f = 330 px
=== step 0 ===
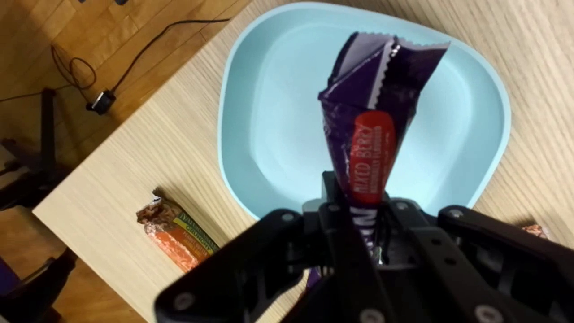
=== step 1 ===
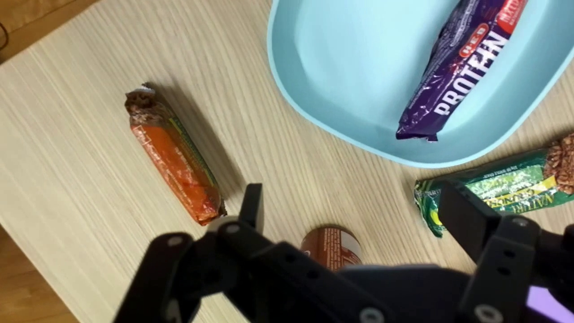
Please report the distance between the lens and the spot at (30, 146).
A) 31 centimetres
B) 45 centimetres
A) 31 centimetres
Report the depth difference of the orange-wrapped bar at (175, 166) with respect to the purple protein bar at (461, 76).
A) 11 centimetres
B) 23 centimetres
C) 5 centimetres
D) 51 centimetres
C) 5 centimetres
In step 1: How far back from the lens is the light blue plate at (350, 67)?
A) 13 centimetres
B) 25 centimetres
B) 25 centimetres
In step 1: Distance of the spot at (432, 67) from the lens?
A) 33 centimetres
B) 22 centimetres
B) 22 centimetres
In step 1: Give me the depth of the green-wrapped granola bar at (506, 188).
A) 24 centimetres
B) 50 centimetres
A) 24 centimetres
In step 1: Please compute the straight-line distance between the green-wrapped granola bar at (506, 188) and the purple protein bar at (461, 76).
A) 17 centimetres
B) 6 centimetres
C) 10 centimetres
C) 10 centimetres
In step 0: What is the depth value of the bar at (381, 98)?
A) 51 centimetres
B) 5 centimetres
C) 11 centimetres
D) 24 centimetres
C) 11 centimetres
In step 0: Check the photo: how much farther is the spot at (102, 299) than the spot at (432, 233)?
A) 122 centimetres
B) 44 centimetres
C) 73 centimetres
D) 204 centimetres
D) 204 centimetres
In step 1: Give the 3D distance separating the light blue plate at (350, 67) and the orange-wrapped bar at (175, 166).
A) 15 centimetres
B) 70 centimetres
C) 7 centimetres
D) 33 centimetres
A) 15 centimetres
